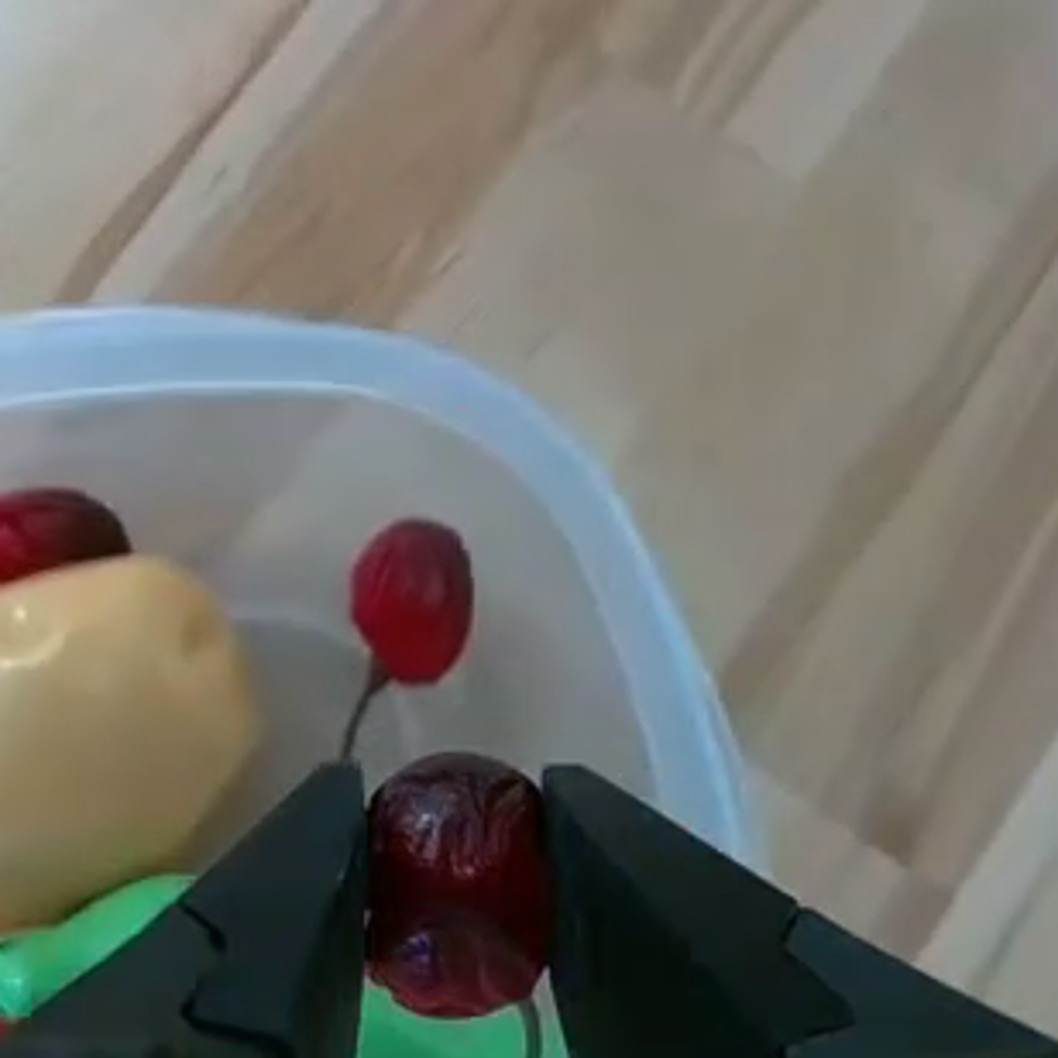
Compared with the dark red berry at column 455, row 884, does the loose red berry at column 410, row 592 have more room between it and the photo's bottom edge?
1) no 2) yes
2
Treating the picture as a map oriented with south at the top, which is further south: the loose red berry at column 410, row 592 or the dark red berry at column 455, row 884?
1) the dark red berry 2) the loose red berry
2
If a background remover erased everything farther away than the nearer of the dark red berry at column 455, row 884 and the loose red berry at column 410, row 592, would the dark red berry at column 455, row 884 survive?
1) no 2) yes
2
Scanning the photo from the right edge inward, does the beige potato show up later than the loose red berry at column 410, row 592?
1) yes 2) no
1
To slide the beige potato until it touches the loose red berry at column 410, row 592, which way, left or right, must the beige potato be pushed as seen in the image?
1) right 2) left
1
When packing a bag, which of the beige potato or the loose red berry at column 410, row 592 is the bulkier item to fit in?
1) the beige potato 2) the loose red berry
1
